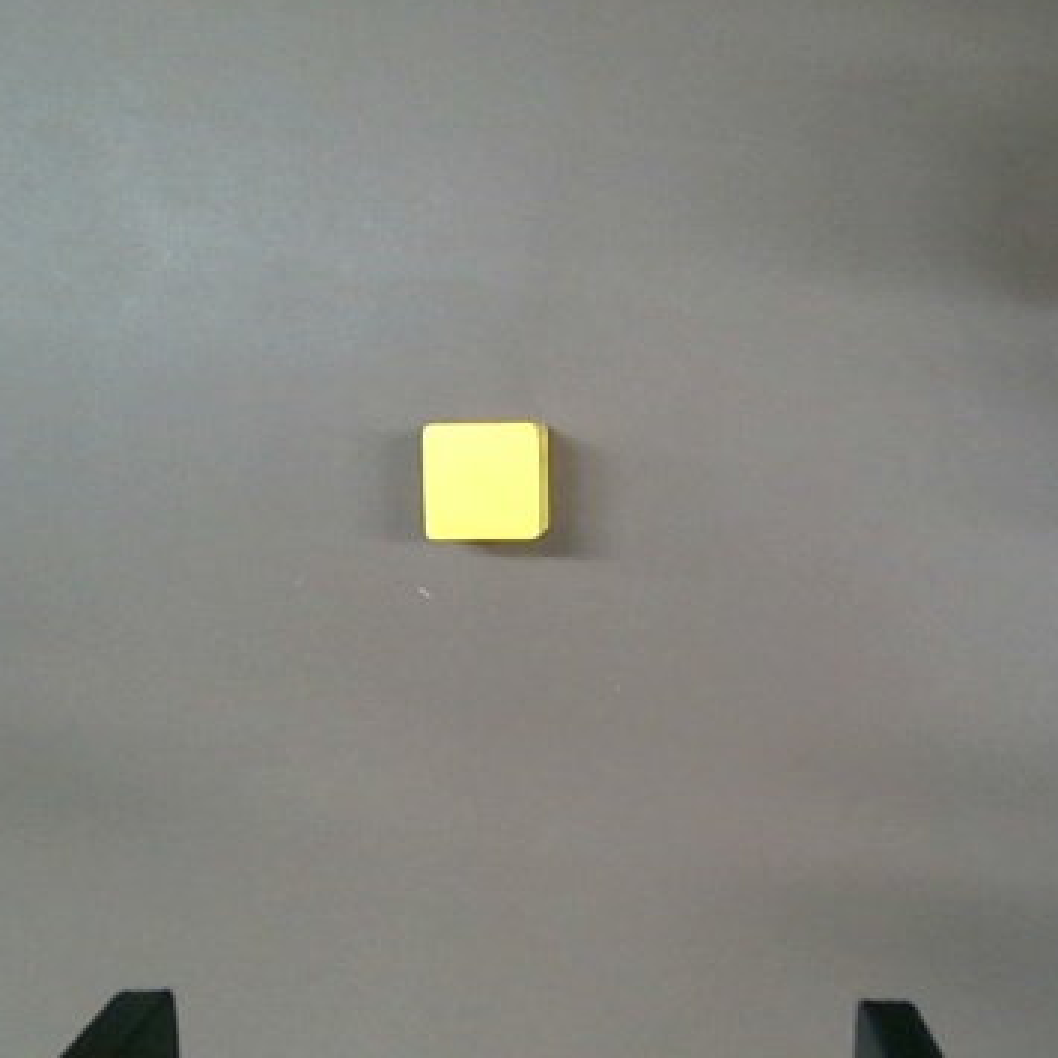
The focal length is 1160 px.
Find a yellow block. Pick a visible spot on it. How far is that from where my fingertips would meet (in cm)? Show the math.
Where the fingertips would meet: at (527, 1029), depth ≈ 16.4 cm
Yellow block: at (487, 469), depth ≈ 48.7 cm
Forward = object depth − fingertip depth = 48.7 − 16.4 = 32.3 cm
Right of the fingertips ≈ -3.8 cm
Down from the fingertips ≈ -11.9 cm
Distance = √(forward² + right² + down²) = √(32.3² + (-3.8)² + (-11.9)²) = 34.6 cm
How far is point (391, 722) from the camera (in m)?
0.56
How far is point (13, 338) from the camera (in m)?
0.54
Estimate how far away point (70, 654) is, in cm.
56.1
